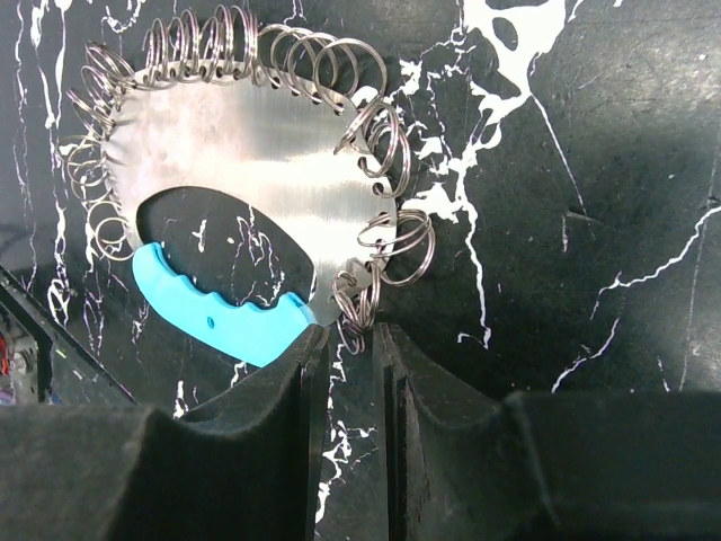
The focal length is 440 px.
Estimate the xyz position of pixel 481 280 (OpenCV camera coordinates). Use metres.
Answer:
(0.036, 0.002, 0.134)

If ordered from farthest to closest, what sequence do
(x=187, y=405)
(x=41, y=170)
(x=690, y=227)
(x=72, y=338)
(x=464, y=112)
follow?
(x=72, y=338), (x=41, y=170), (x=187, y=405), (x=464, y=112), (x=690, y=227)

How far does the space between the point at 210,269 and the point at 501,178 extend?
0.447 ft

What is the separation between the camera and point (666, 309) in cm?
10.9

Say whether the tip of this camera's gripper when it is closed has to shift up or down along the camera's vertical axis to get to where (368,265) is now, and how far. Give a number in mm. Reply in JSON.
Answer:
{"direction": "up", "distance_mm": 20}

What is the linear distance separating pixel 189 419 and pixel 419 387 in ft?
0.140

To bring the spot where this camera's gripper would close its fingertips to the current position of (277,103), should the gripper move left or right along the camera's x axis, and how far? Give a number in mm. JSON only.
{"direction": "left", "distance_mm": 22}

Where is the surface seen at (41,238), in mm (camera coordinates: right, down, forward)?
(-214, -24, 293)

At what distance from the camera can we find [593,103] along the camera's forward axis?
10.8 cm

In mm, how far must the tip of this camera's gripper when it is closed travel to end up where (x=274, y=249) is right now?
47

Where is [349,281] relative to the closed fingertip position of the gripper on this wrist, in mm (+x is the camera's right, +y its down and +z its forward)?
(4, -14, 7)

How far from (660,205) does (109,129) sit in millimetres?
234

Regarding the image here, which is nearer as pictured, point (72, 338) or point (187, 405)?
point (187, 405)

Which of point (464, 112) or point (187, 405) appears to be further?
point (187, 405)

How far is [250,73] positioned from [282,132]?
0.026 metres

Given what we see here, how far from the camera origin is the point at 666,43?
9.8cm

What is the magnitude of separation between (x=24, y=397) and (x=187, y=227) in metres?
0.295

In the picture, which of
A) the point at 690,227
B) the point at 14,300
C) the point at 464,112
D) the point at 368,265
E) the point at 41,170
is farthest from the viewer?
the point at 14,300

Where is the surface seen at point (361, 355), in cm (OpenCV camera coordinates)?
(0.0, 3.0, 16.5)

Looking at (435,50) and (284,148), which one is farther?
(284,148)

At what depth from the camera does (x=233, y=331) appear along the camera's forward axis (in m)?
0.197

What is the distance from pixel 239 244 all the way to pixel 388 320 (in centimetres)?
7.5

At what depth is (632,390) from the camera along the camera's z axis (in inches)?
4.62

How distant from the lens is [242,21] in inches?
6.33

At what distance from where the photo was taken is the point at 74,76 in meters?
0.229

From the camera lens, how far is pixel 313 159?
156 millimetres

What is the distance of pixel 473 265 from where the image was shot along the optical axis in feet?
0.439
